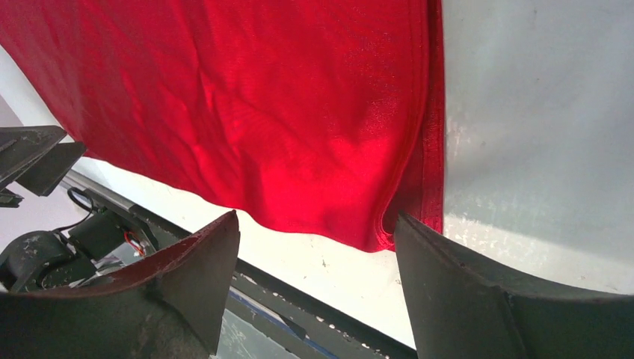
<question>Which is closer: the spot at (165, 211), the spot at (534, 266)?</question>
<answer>The spot at (534, 266)</answer>
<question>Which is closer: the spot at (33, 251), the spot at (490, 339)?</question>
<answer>The spot at (490, 339)</answer>
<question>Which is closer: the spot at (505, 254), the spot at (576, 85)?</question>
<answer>The spot at (576, 85)</answer>
